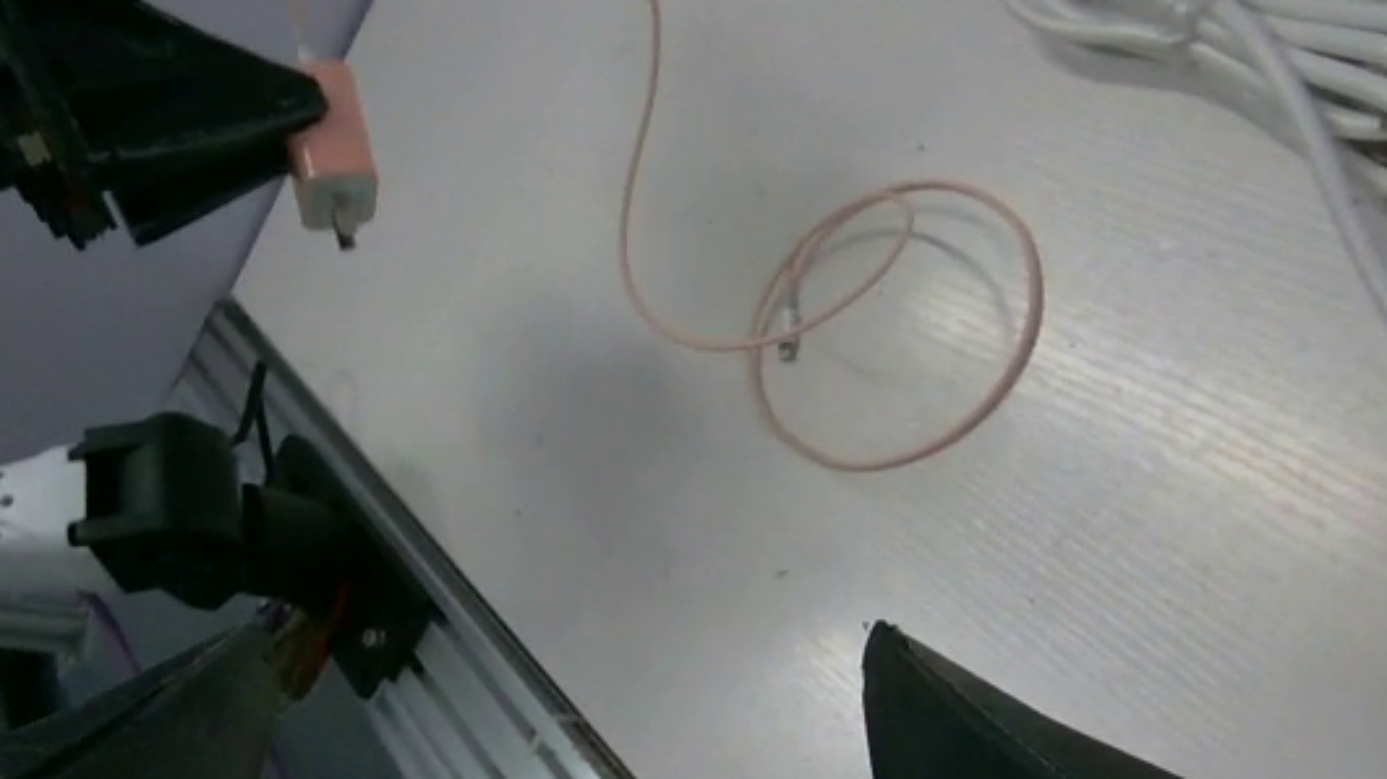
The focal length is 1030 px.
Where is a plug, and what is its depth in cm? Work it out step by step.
Pixel: (333, 165)
Edge pixels: (292, 164), (368, 147)
Apparent span = √((368 - 292)² + (164 - 147)²) = 78 px
Physical span ≈ 2.7 cm
Distance from the camera = focal length × physical span / apparent span = 1030 × 2.7 / 78 = 35.7 cm
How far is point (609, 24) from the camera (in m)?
0.557
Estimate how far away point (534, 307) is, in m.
0.550
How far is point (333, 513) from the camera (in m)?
0.600
